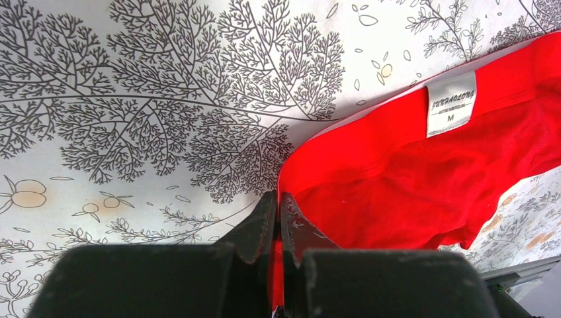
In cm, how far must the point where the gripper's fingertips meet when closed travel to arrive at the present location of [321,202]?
4.3

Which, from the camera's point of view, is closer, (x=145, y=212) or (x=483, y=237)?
(x=145, y=212)

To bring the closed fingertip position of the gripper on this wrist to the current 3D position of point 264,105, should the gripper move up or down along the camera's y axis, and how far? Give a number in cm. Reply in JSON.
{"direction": "up", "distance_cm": 4.6}

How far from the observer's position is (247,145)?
0.486 feet

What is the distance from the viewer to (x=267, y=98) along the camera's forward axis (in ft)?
0.452

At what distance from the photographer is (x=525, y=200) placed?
356mm

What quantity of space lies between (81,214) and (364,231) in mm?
169

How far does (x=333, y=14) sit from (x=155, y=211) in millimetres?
130

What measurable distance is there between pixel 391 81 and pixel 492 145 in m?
0.108

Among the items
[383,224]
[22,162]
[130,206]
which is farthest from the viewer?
[383,224]

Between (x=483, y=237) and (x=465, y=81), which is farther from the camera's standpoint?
(x=483, y=237)

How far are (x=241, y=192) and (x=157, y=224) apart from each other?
0.048 m

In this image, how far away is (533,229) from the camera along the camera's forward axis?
17.37 inches

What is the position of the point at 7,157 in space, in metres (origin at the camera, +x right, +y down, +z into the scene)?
(-0.106, -0.002, 0.109)

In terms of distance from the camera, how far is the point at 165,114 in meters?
0.123

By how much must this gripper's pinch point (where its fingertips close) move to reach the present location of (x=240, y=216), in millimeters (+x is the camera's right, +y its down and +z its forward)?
(-23, 15, 25)

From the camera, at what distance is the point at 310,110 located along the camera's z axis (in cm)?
15.2

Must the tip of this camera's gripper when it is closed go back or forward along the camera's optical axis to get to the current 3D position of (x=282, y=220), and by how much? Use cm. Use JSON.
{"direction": "back", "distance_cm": 4.9}

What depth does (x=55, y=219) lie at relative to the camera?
0.130 meters

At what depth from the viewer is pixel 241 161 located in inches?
6.00

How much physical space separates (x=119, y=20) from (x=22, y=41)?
3.0 cm

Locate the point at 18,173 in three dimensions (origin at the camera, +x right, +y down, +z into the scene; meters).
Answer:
(-0.106, 0.004, 0.113)

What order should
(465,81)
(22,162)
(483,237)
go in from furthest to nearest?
1. (483,237)
2. (465,81)
3. (22,162)

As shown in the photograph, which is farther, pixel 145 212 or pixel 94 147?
pixel 145 212

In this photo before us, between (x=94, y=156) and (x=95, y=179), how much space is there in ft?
0.040

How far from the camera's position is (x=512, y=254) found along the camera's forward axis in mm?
474

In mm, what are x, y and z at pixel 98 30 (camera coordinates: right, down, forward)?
(-64, -46, 98)
